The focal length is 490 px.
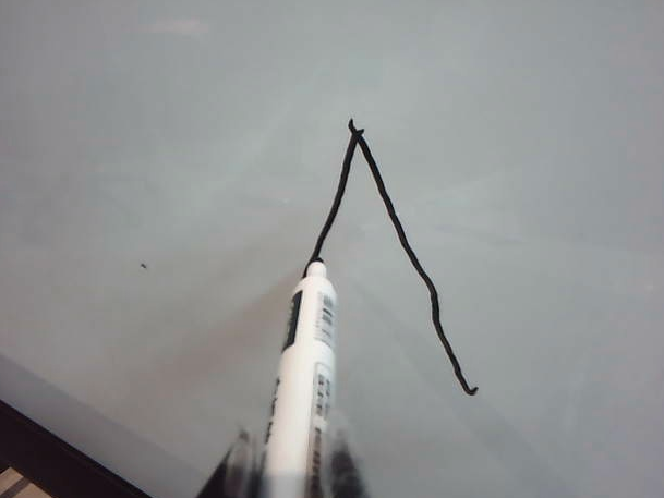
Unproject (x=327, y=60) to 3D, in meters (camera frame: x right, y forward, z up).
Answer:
(-0.001, 0.170, 0.064)

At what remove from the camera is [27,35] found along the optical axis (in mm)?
237

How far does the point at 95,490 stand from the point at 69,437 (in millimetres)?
53

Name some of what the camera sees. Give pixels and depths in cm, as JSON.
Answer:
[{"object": "pen", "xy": [305, 369], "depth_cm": 11.4}]

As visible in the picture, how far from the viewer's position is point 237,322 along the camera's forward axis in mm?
248

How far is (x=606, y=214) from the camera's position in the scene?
0.14 m

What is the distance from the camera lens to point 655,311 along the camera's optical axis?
0.15 m

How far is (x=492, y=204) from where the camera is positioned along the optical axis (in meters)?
0.16

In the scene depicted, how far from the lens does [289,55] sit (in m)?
0.18

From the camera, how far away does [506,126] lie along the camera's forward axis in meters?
0.15

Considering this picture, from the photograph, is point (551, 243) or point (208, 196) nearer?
point (551, 243)

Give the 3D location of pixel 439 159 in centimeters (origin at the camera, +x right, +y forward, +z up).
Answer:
(3.6, 16.3, 2.9)

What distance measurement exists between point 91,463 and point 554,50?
0.43 metres

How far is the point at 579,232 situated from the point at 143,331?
0.24 meters

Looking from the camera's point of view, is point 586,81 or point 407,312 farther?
point 407,312

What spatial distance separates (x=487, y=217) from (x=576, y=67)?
50mm

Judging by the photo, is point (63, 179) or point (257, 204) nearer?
point (257, 204)

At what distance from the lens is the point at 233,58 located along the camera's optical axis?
18.8 cm
